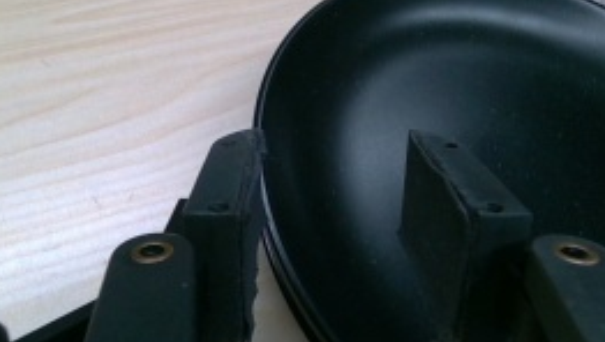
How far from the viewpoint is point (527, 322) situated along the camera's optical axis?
0.242ft

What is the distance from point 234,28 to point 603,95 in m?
0.18

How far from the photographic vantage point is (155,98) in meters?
0.23

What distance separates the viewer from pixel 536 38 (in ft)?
0.79

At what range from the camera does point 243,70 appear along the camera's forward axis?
0.794 ft

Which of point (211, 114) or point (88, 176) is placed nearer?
point (88, 176)

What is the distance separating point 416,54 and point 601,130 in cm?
9.2

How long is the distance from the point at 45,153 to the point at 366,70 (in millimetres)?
140

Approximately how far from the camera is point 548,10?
9.40 inches

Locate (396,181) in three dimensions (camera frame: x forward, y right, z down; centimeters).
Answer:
(20.5, 3.8, 0.4)

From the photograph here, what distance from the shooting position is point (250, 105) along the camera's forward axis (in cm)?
23.2

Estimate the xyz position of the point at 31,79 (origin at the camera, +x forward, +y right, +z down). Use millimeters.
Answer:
(219, -121, -41)

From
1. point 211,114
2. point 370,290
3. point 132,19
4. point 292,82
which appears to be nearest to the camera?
point 370,290

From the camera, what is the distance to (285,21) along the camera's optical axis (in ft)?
0.87

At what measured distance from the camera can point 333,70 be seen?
21.2cm

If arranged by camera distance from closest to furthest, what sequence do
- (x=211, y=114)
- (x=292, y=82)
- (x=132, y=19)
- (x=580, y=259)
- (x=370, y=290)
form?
(x=580, y=259) < (x=370, y=290) < (x=292, y=82) < (x=211, y=114) < (x=132, y=19)

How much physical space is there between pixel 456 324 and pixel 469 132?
16.0 centimetres

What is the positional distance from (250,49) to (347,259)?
12.4cm

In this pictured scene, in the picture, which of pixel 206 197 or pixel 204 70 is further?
pixel 204 70

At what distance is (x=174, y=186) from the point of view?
0.671ft

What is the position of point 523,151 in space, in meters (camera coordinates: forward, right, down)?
(0.228, 0.099, -0.009)

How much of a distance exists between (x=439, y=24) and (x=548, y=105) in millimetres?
64

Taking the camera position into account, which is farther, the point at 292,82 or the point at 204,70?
the point at 204,70
